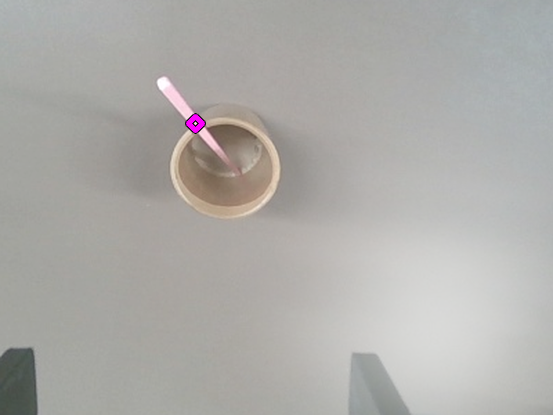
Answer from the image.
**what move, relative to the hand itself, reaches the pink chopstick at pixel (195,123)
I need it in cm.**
1.4 cm left; 6.6 cm up; 22.9 cm forward.

